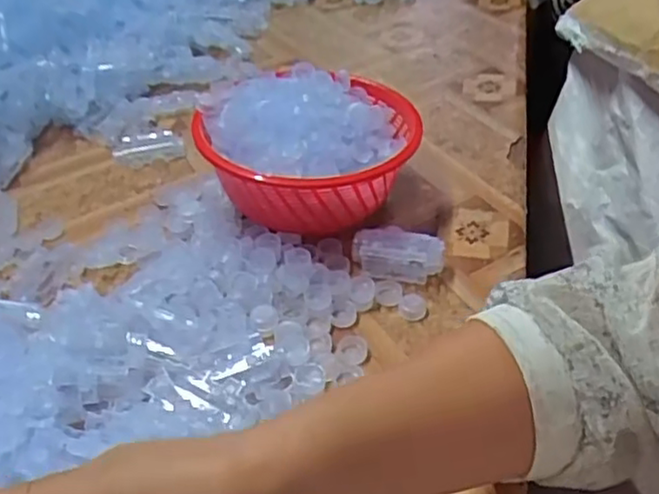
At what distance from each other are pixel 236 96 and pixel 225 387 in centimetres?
24.7

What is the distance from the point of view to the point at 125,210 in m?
0.611

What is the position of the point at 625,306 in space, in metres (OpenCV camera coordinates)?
(0.137, 0.028, 0.312)

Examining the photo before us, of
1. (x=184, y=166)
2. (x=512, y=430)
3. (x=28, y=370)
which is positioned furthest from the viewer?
(x=184, y=166)

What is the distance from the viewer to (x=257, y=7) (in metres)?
0.910

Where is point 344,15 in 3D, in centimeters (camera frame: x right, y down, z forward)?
(2.1, -32.5, 94.7)

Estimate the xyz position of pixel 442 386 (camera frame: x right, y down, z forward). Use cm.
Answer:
(4.9, 6.1, 29.5)

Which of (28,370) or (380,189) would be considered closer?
(28,370)

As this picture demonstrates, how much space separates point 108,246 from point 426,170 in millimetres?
290

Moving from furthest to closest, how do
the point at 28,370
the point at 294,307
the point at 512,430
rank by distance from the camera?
the point at 294,307 → the point at 28,370 → the point at 512,430

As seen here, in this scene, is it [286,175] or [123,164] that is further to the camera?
[123,164]

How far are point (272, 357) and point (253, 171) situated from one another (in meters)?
0.141

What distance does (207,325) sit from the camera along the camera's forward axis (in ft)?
1.526

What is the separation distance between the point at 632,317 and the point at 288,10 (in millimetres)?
760

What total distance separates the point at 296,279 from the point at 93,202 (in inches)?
9.27

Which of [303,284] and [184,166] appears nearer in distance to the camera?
[303,284]

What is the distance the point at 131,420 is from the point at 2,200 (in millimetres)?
325

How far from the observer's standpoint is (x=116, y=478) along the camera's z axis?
218 millimetres

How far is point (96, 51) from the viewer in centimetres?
72.8

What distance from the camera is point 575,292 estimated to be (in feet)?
1.053

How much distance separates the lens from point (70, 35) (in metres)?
0.722

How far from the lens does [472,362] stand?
0.307m

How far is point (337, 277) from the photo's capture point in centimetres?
50.8
